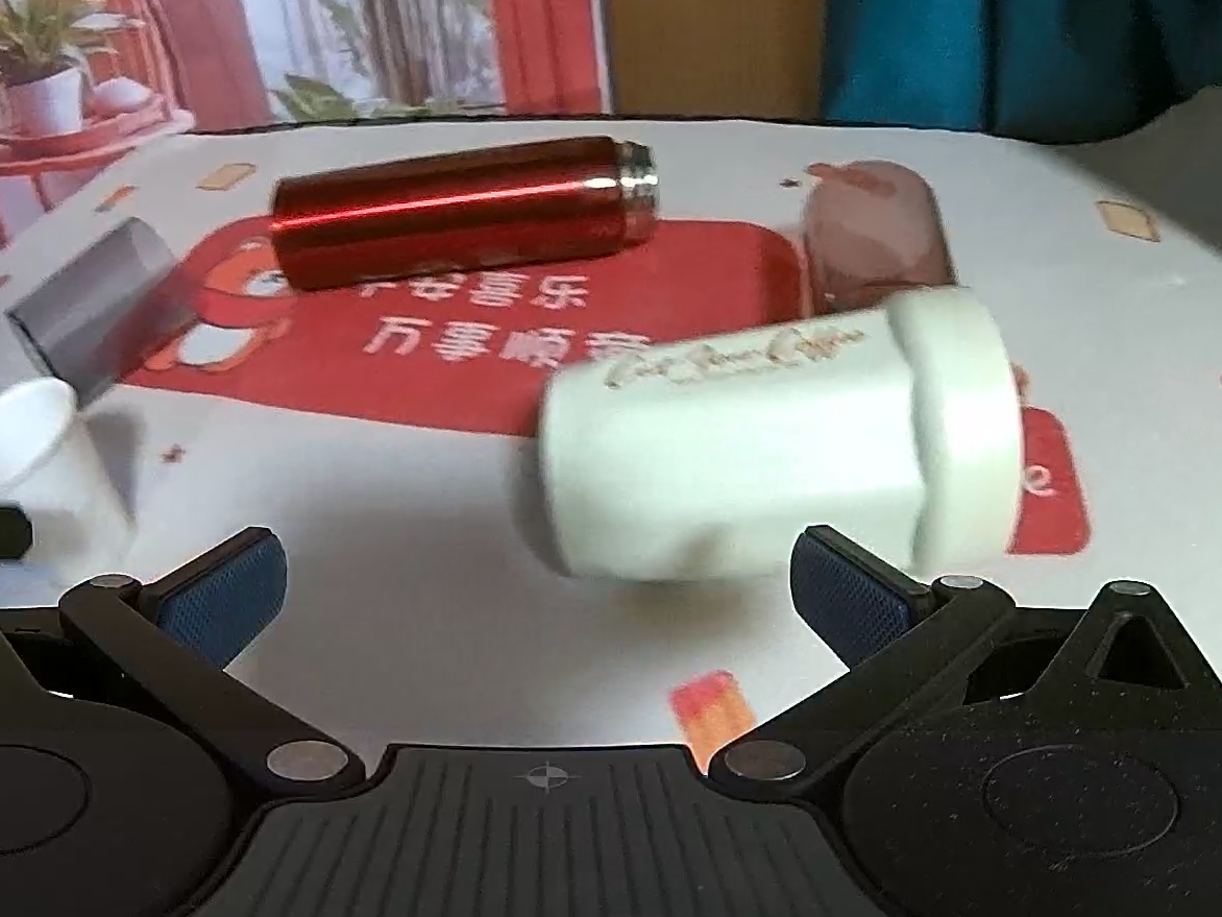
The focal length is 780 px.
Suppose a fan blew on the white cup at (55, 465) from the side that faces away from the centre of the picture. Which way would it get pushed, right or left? right
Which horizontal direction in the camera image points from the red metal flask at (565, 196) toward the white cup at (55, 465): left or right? left
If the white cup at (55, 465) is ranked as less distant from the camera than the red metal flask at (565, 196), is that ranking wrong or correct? correct
